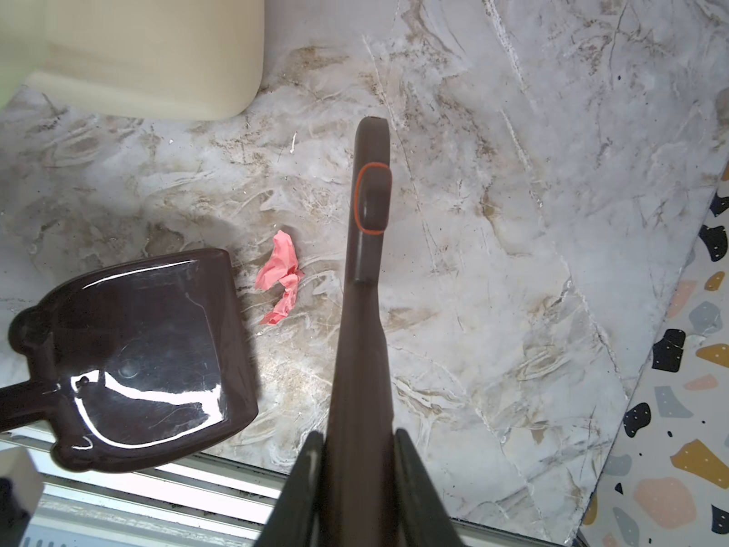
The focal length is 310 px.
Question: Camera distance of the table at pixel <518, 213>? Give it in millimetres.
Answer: 344 millimetres

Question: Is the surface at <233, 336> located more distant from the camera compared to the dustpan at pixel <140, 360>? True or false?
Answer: True

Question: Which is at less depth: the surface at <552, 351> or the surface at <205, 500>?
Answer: The surface at <205, 500>

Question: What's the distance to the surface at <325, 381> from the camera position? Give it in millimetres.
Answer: 327 millimetres

